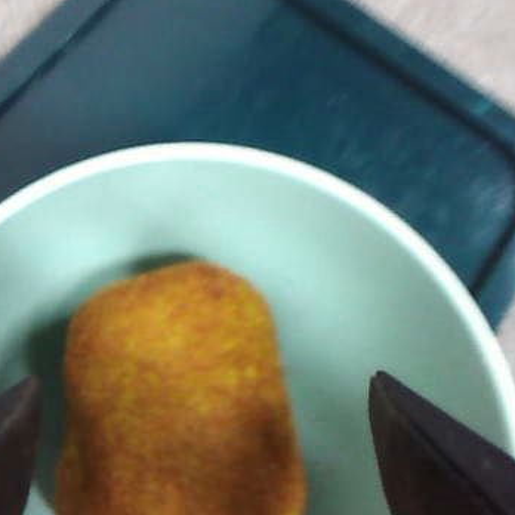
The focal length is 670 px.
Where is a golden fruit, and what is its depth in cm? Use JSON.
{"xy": [179, 422], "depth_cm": 13.6}
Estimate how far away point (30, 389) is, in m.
0.117
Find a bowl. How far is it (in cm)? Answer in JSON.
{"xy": [391, 262], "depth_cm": 14.9}
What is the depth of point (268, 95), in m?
0.216
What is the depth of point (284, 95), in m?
0.217
